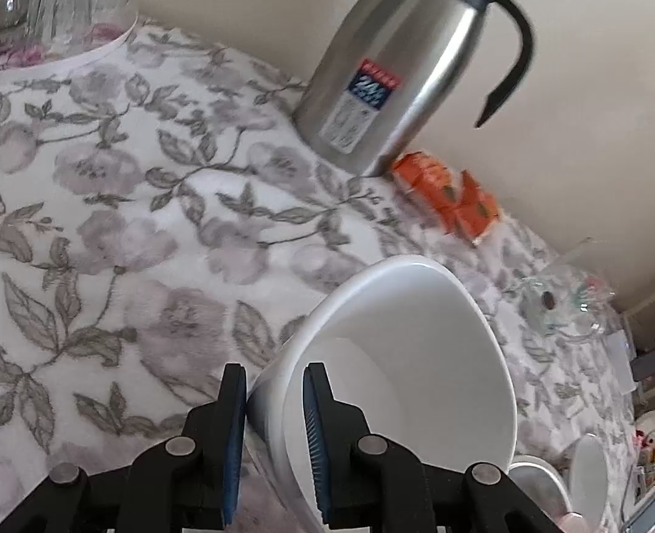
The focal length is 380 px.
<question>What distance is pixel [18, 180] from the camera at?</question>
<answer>about 20.6cm</answer>
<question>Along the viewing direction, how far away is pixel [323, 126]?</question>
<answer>about 35.7cm</answer>
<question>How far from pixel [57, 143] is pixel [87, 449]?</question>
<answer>about 23.9cm</answer>
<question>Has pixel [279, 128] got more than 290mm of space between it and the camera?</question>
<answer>yep</answer>
